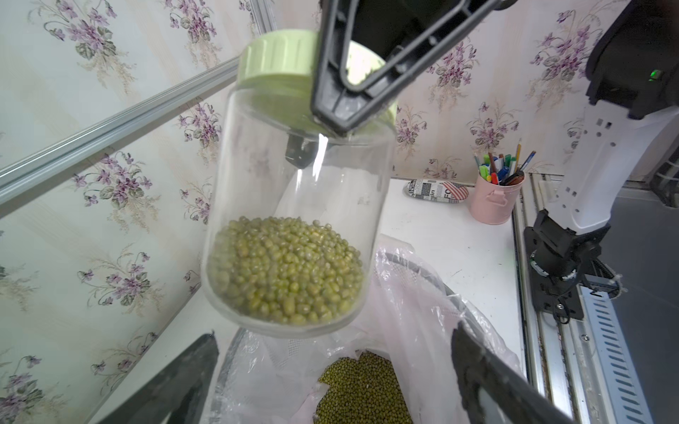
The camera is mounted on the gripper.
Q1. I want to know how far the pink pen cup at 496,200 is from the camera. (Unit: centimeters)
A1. 55.3

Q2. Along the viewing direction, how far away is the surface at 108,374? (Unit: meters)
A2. 0.491

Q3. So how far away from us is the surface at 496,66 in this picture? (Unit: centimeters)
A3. 58.4

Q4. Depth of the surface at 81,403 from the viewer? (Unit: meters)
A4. 0.458

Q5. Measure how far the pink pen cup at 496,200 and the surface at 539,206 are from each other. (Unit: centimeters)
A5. 16.2

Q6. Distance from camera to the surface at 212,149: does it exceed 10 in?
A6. yes

